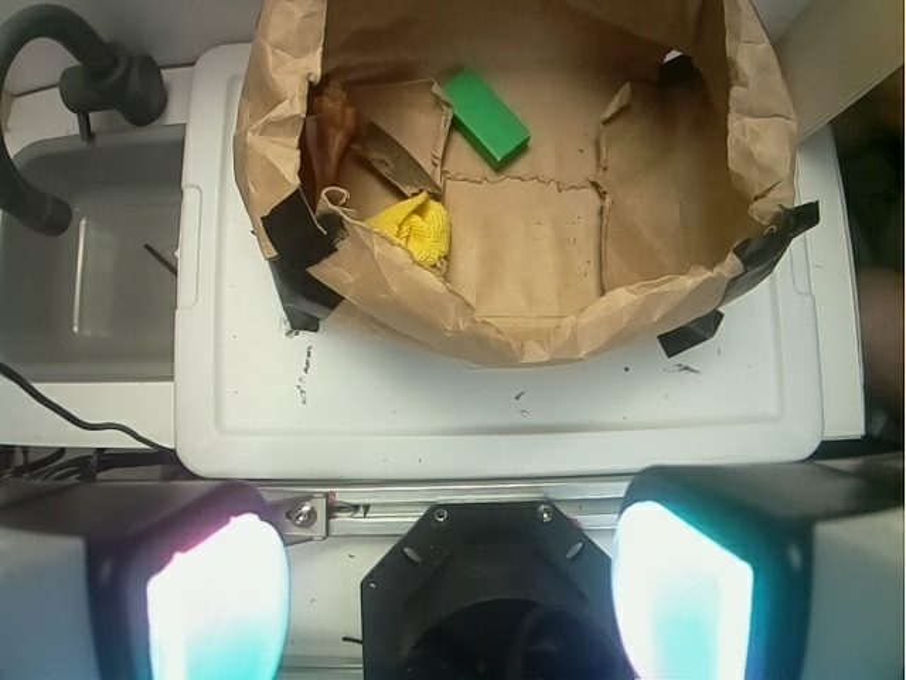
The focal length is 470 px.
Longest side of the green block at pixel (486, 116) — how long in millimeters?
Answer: About 67 mm, I think.
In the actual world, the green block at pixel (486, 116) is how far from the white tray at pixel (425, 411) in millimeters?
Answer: Looks like 193 mm.
